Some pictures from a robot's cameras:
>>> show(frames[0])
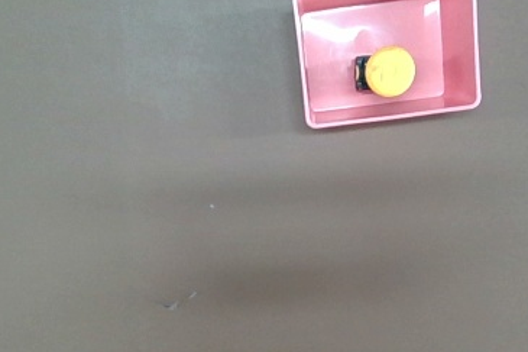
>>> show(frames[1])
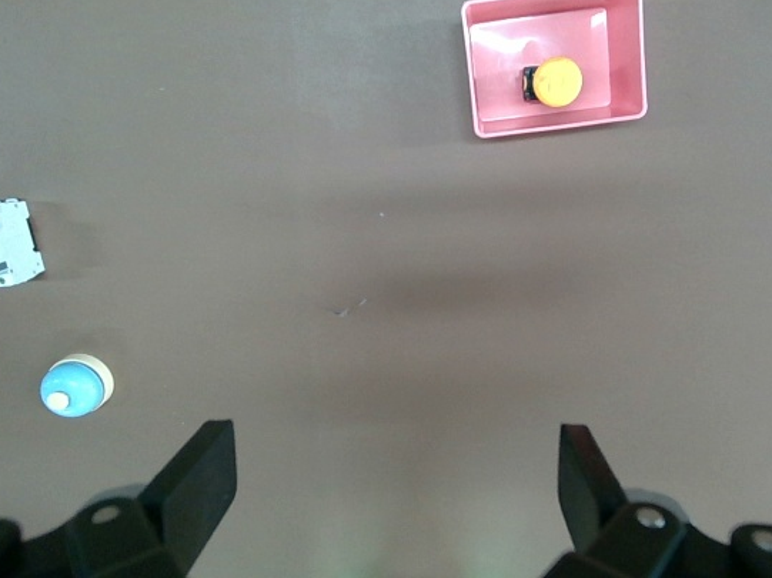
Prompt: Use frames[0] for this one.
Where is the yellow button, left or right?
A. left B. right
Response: B

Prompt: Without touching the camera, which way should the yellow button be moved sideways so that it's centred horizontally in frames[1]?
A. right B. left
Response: B

